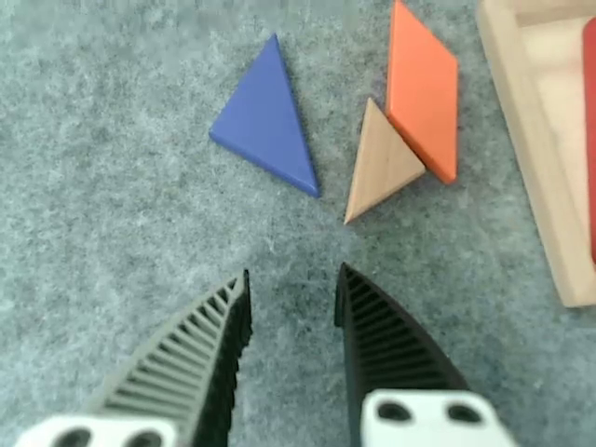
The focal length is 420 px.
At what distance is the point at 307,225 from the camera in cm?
15.6

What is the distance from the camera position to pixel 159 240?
0.155 metres

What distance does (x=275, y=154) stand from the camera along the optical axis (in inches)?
6.02

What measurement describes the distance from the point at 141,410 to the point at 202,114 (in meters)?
0.114

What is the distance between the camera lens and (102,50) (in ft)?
0.556

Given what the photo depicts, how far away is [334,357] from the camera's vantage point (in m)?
0.148

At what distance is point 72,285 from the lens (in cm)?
15.1

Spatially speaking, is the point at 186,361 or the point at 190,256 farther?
the point at 190,256

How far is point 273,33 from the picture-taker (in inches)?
6.61

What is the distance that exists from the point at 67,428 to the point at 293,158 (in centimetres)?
10.7

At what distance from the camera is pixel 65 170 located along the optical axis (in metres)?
0.159

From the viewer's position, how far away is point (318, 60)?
0.169 m

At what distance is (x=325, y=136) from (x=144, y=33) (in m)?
0.084

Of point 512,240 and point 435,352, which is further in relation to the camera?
point 512,240

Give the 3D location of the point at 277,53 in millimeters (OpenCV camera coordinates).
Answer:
(-4, -62, 160)

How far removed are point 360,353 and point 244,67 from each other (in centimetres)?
12.2

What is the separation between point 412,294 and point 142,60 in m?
0.137

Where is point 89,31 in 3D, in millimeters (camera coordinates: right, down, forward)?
(-80, -75, 171)

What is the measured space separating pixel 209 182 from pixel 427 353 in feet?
0.328

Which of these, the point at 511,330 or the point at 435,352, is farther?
the point at 511,330

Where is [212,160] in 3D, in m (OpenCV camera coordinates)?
(-0.029, -0.022, 0.160)
